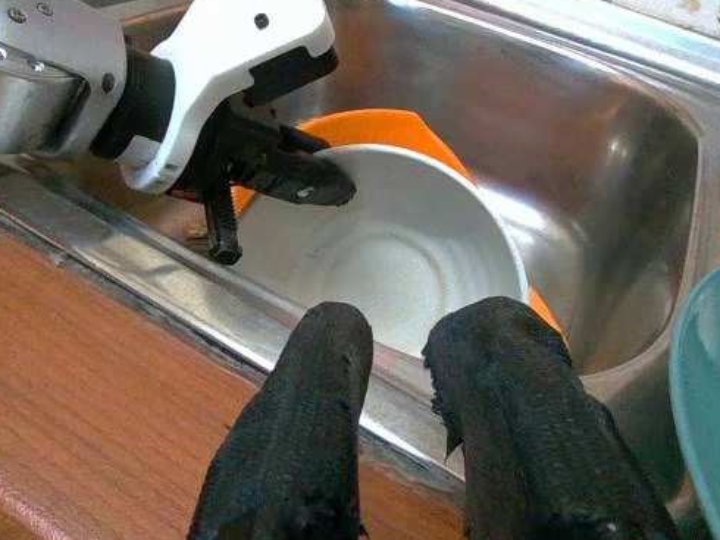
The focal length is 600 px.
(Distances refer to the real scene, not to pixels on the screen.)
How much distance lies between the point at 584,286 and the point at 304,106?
0.285 meters

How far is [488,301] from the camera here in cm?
9.9

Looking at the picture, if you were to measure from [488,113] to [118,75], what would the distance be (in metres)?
0.354

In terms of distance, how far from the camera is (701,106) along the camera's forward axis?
417mm

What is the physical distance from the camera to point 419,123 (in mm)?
445

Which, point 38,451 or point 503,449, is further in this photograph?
point 38,451

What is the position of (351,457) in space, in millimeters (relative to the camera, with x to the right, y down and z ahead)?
(-1, 22, 68)

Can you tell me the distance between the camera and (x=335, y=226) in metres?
0.336

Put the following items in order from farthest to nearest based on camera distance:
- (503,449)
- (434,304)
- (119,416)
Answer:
1. (434,304)
2. (119,416)
3. (503,449)

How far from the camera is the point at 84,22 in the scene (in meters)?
0.217

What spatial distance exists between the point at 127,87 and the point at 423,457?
0.177 meters

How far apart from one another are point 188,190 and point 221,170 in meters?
0.017

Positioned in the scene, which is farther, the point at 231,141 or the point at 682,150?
the point at 682,150

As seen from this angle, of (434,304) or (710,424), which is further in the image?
(434,304)

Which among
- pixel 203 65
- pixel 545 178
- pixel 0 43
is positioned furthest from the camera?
pixel 545 178

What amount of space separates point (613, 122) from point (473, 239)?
0.681 ft

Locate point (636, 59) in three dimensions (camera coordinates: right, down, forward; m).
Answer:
(0.223, -0.170, 0.473)

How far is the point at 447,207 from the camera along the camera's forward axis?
1.029ft

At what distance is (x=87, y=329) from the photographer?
0.183 meters

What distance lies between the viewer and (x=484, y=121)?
0.511 meters

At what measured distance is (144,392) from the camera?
16.9 centimetres

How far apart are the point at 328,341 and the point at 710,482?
112 millimetres

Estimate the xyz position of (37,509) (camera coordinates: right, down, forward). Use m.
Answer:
(-0.078, 0.058, 0.141)
